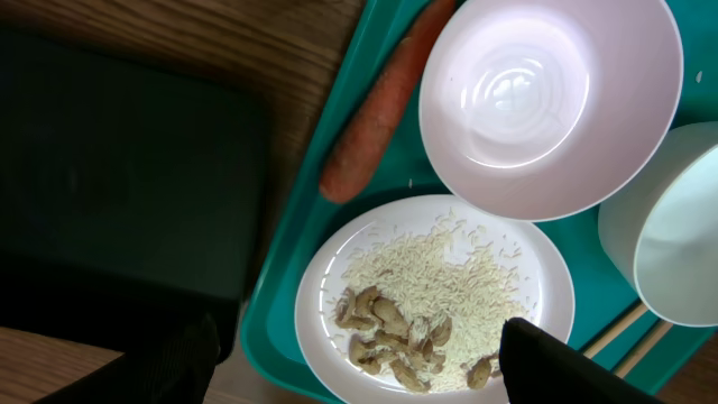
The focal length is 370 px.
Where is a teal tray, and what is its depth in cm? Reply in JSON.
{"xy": [607, 296], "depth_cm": 25.8}
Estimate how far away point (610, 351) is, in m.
0.275
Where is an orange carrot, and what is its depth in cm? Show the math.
Location: (352, 163)
Endpoints: (371, 89), (405, 107)
Size in pixels = sqrt((405 - 371)^2 + (107 - 89)^2) = 38 px
True size ≈ 2.1 cm
Depth = focal length * true size / size in pixels = 370 * 2.1 / 38 = 20.4 cm
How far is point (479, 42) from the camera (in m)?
0.200
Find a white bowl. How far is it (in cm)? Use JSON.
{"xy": [552, 82], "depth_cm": 20.8}
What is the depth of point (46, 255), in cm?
25.8
